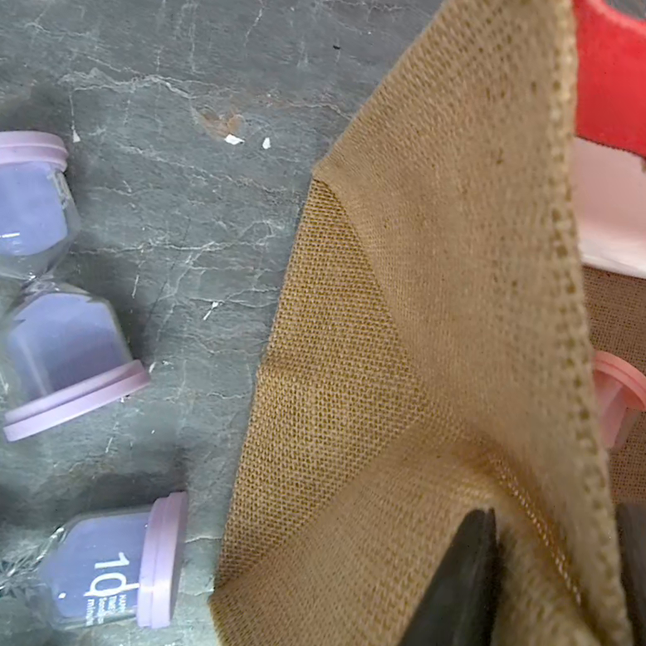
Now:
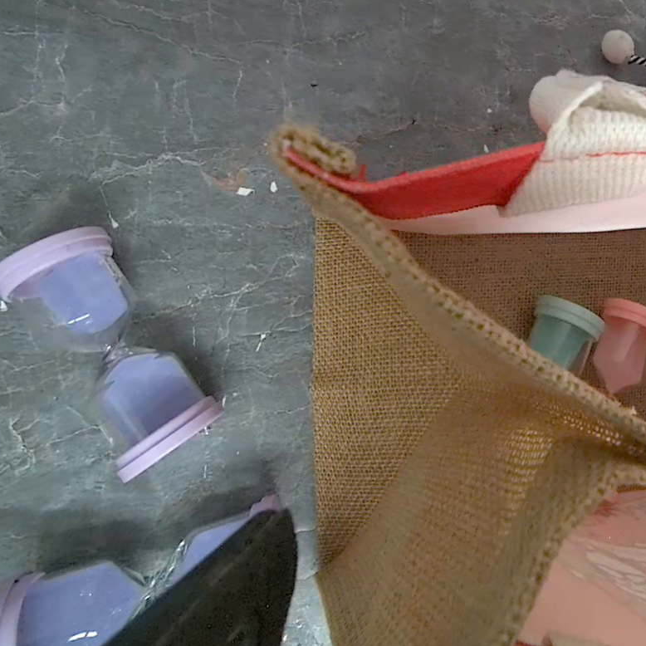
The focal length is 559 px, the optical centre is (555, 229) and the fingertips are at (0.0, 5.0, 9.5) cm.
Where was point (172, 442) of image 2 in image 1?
[81, 406]
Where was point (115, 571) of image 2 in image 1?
out of view
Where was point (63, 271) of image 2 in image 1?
[1, 175]
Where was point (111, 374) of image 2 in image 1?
[27, 309]
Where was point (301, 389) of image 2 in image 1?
[244, 373]
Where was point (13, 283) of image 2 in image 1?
out of view
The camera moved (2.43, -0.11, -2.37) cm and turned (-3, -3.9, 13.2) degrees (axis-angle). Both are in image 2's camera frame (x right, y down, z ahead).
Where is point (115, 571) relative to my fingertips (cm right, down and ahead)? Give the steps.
In image 1: out of view, so can't triangulate
Depth by eye ≈ 23.8 cm
Right of the camera ≈ -18.8 cm
Down from the camera ≈ 13.7 cm
From the fingertips = (right, down, depth) - fingertips = (-18.8, 13.7, 23.8) - (0.0, 5.0, 9.5) = (-18.8, 8.7, 14.3) cm
Between the fingers? no
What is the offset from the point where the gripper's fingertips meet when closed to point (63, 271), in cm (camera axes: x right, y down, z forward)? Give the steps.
In image 1: (1, 175)
Lens distortion: small
Without the rotation = (1, 175) rotated by (3, 3.9, -13.2) degrees = (70, 266)
Disparity in x = 70 - 63 = 7 px, too small to triangulate
Depth by eye ≈ 23.6 cm
Right of the camera = (x - centre x) · depth / focal length = (63 - 555) · 23.6 / 559 = -20.8 cm
Down from the camera = (y - centre y) · depth / focal length = (271 - 229) · 23.6 / 559 = 1.8 cm
From the fingertips = (right, down, depth) - fingertips = (-20.8, 1.8, 23.6) - (0.0, 5.0, 9.5) = (-20.8, -3.2, 14.1) cm
Between the fingers? no
